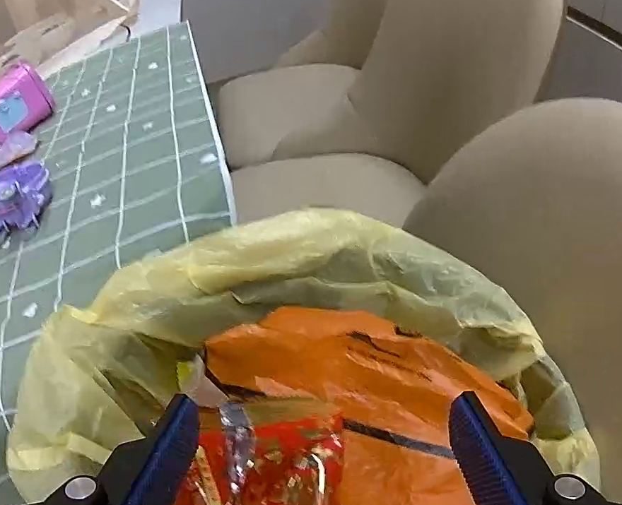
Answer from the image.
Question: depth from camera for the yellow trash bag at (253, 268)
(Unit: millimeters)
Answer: 201

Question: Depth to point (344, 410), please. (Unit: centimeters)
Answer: 14.4

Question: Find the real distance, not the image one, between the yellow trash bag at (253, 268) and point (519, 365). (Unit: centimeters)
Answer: 12.9

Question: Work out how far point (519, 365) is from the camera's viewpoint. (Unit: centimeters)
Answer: 17.5

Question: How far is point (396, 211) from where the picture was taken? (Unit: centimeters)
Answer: 75.6

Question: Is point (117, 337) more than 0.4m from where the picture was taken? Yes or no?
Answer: no

